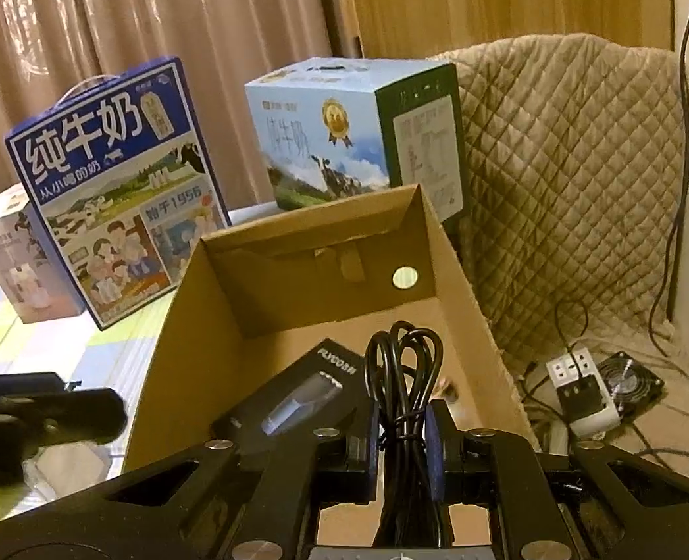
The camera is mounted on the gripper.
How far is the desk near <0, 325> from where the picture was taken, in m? around 0.69 m
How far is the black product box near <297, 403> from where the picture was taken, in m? around 0.37 m
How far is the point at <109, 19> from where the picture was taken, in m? around 1.32 m
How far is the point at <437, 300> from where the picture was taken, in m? around 0.50 m
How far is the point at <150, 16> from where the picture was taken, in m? around 1.34 m
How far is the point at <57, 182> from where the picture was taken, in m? around 0.50 m
